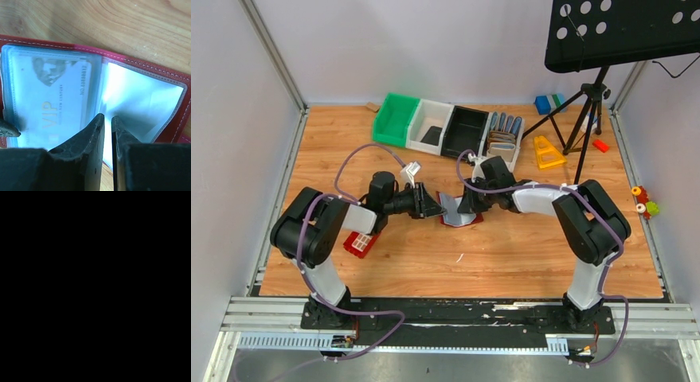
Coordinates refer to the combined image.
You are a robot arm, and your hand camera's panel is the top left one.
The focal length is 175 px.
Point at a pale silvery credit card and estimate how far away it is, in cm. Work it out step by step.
Pixel: (49, 93)
Opposite edges: (3, 95), (86, 103)
Apparent size = √((86 - 3)² + (103 - 95)²) = 83 px
Physical size ≈ 6.3 cm
Depth = focal length × physical size / apparent size = 175 × 6.3 / 83 = 13.3 cm
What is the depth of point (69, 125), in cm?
15.2
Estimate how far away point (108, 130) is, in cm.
15.6
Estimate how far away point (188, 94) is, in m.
0.118
